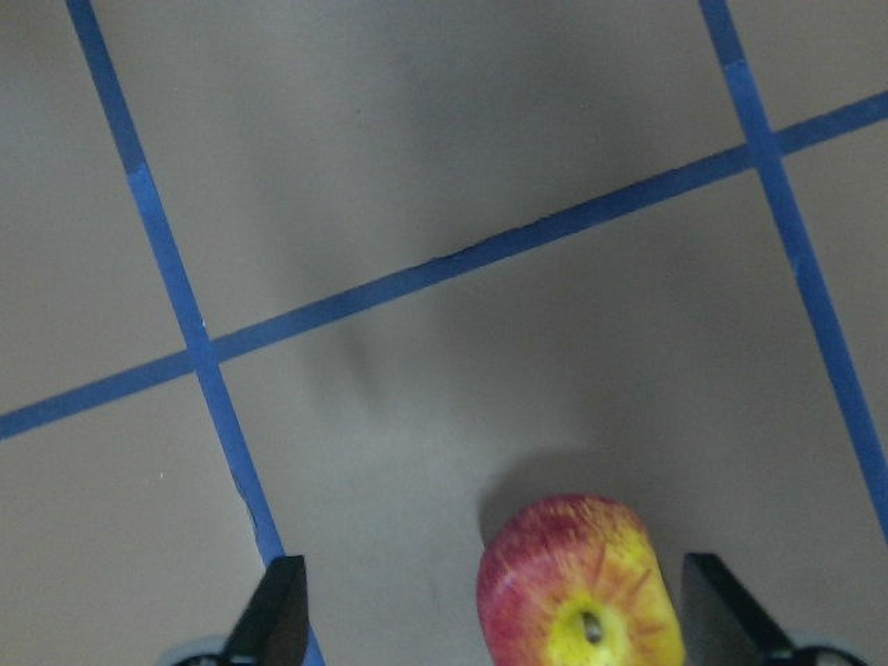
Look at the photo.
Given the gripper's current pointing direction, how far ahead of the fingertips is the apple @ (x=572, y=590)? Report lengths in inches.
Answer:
Around 1.3 inches
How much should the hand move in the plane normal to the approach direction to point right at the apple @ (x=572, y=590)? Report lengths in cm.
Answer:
Right 2.6 centimeters; down 2.4 centimeters
